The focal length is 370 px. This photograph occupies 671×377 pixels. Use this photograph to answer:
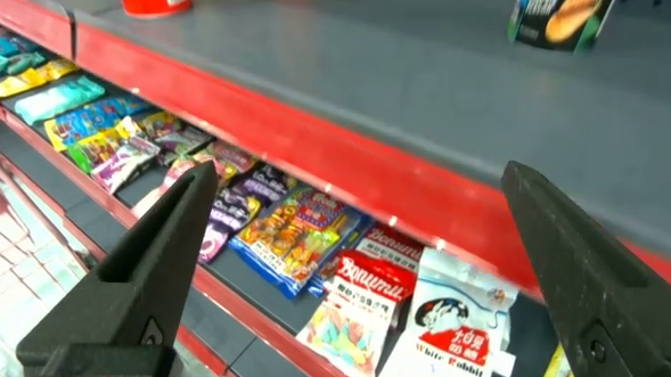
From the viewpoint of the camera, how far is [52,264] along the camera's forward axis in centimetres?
120.5

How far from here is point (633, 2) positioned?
0.344 meters

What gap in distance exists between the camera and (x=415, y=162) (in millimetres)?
201

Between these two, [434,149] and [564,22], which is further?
[564,22]

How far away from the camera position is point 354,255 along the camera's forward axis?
614 mm

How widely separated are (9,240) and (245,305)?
341 mm

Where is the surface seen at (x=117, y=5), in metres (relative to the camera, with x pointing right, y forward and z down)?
(-0.228, 0.389, -0.192)

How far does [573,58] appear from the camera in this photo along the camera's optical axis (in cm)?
28.5

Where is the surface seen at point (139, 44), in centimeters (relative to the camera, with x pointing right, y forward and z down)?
(-16.6, 31.7, -12.2)

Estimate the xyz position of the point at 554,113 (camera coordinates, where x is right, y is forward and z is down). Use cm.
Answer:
(13.3, 23.0, -4.6)

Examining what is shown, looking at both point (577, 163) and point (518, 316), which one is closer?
point (577, 163)

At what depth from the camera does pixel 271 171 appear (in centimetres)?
81.0

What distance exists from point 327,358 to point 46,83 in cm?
118.3

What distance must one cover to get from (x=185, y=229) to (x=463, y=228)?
0.463 ft

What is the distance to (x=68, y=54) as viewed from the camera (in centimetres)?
38.5

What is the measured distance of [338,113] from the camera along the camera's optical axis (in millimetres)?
226

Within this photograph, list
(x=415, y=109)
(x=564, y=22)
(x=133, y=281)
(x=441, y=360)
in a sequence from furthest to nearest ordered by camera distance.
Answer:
1. (x=441, y=360)
2. (x=564, y=22)
3. (x=415, y=109)
4. (x=133, y=281)

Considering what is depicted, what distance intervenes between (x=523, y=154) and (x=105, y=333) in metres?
0.199

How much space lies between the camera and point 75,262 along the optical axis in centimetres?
112.6

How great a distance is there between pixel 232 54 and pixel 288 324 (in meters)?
0.424

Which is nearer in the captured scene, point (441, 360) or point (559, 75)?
point (559, 75)

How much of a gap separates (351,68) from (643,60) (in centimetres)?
21.6

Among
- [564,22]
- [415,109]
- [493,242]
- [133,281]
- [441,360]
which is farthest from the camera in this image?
[441,360]
